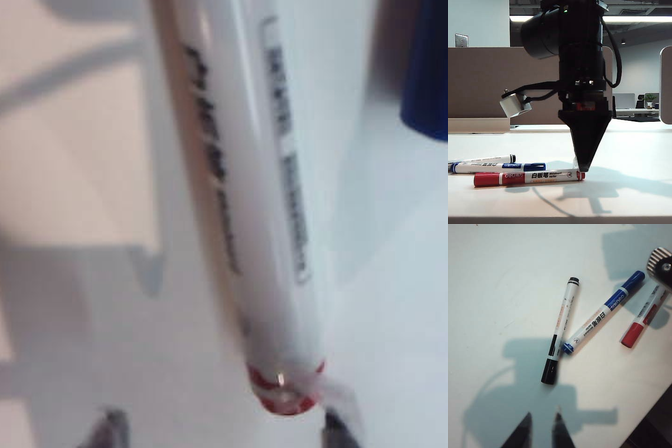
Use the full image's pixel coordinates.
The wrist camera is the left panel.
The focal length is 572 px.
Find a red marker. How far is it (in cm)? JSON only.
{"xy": [241, 139], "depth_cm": 9.1}
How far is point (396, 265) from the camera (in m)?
0.117
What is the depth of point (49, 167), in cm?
10.6
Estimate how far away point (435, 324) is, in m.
0.123
